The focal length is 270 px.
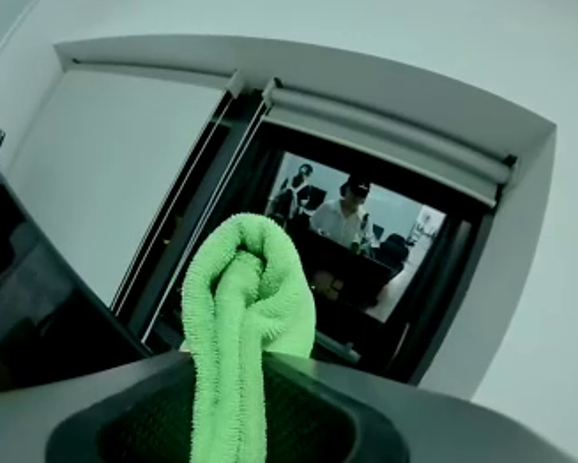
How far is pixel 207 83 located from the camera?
824 mm

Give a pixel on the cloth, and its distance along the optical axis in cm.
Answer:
(239, 352), 8.9 cm

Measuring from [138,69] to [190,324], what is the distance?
4.156 ft

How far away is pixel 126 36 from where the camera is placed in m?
0.769

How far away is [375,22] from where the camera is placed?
564 mm

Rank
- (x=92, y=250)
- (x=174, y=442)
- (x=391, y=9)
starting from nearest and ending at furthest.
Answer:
(x=174, y=442)
(x=391, y=9)
(x=92, y=250)

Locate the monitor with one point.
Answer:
(25,288)

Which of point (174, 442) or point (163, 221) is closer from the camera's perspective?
point (174, 442)

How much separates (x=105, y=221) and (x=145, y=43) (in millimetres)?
701

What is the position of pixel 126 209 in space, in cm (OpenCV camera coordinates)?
(-53.7, -7.3, 78.2)

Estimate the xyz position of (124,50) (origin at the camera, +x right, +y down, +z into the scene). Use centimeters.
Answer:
(-67.4, -79.2, 87.2)

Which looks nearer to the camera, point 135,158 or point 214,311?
point 214,311

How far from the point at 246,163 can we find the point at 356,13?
1.796 ft

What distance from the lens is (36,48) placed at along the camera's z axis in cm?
91.2

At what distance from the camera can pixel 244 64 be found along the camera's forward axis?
749 mm

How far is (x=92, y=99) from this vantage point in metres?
0.959

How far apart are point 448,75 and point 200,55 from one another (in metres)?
0.742

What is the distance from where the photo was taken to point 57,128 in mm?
984

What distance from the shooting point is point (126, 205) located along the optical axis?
0.786 meters
